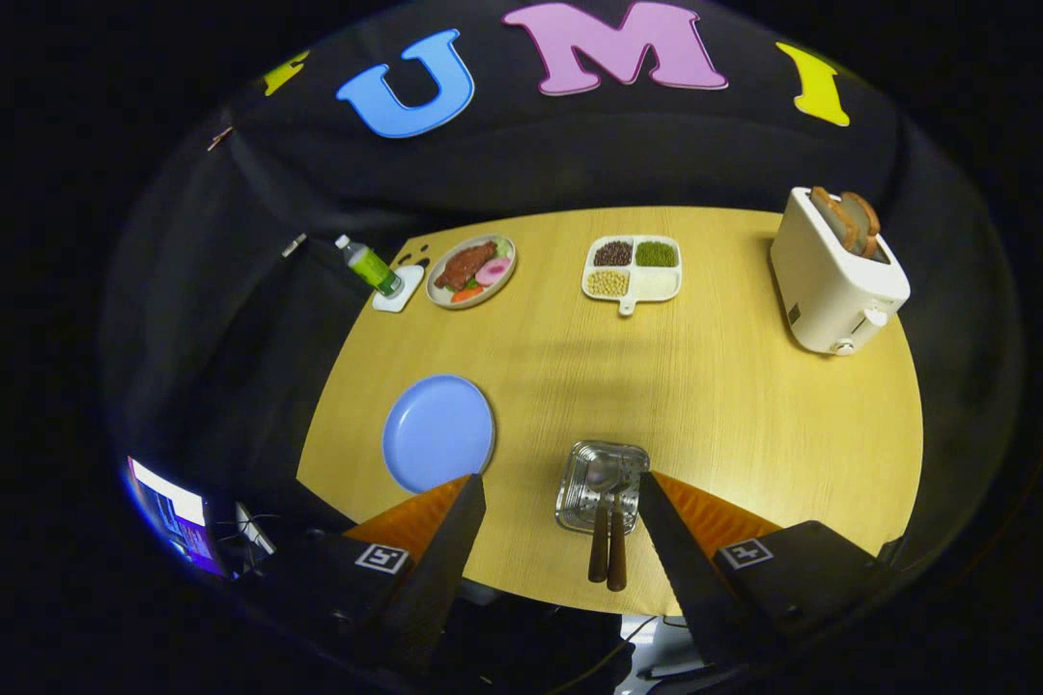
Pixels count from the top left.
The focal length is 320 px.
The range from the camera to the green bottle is 54.3 centimeters.
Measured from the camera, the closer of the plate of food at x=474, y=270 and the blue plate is the blue plate.
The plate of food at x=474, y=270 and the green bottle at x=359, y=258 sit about 26.6 centimeters from each other.
